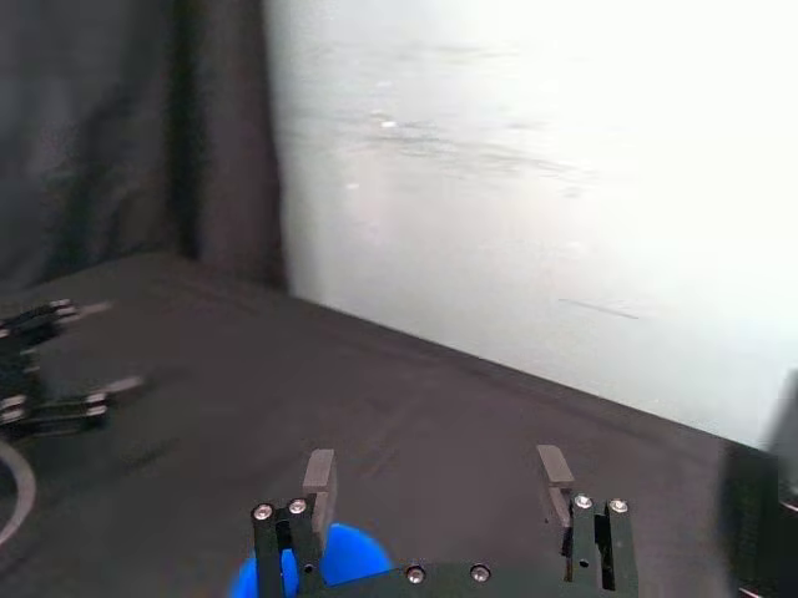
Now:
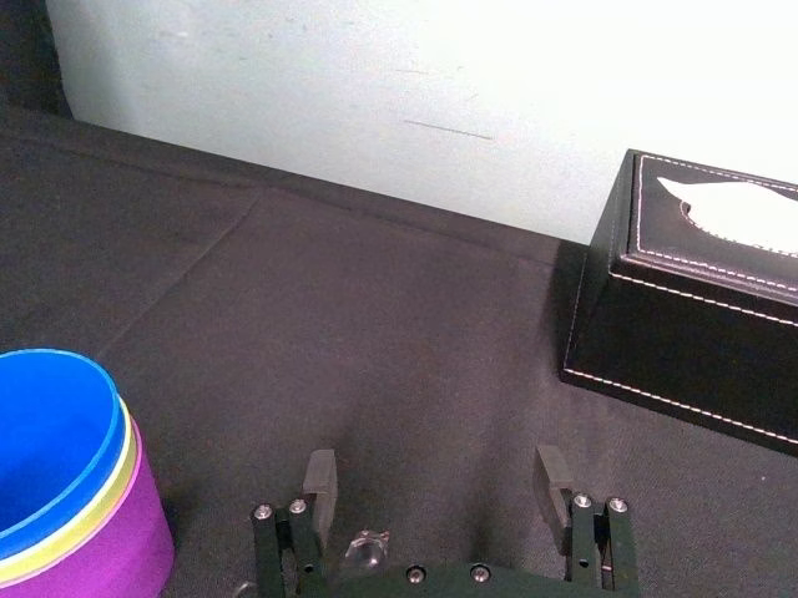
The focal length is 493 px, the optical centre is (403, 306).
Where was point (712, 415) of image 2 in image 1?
out of view
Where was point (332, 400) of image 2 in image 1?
hidden
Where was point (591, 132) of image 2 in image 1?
[748, 321]
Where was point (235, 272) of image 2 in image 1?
[420, 441]
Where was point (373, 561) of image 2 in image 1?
out of view
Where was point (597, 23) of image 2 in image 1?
[749, 228]
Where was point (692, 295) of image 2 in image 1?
out of view
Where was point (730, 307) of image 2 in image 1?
out of view
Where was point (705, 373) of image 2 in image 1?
out of view
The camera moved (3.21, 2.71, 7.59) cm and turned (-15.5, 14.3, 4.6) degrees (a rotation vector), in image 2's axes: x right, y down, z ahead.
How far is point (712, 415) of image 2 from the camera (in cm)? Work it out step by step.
In image 1: out of view, so can't triangulate
Depth by eye ≈ 27.0 cm
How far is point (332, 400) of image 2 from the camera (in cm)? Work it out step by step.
In image 1: hidden, so can't triangulate
Depth by eye ≈ 27.6 cm
